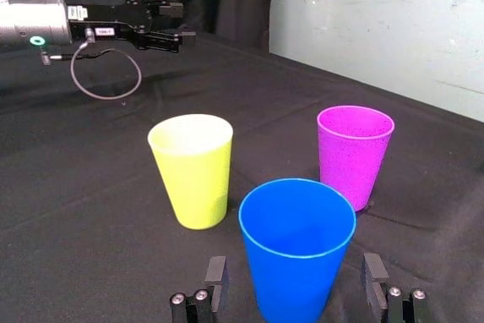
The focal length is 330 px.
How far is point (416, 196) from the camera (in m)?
0.325
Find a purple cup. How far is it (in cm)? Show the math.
Pixel: (356, 166)
Edge pixels: (319, 143), (380, 165)
Span in the image = sqrt((380 - 319)^2 + (165 - 143)^2) = 65 px
Physical span ≈ 5.3 cm
Depth = focal length * physical span / span in the image = 330 * 5.3 / 65 = 26.9 cm
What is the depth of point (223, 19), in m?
0.938
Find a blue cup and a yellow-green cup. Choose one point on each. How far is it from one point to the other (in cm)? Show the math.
Blue cup: at (297, 221), depth ≈ 22.0 cm
Yellow-green cup: at (194, 197), depth ≈ 25.5 cm
Offset across the image ≈ 7.7 cm
Depth offset = 25.5 - 22.0 = 3.5 cm
Distance = sqrt(offset across the image^2 + depth offset^2) = sqrt(7.7^2 + 3.5^2) = 8.5 cm
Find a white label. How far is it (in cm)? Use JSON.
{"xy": [100, 31], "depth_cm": 41.0}
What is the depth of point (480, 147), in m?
0.406
